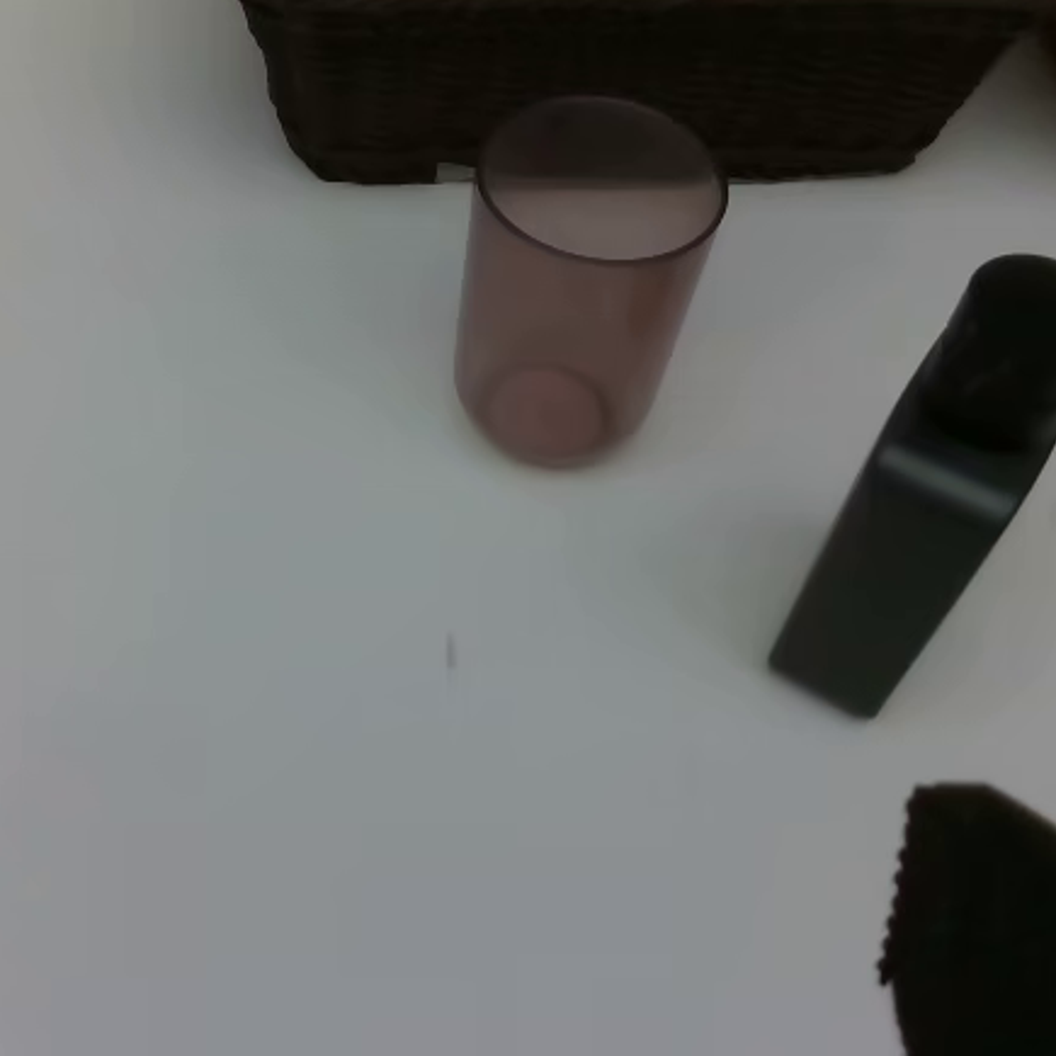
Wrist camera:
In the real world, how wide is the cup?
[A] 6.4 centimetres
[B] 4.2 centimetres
A
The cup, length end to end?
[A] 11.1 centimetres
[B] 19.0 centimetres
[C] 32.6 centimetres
A
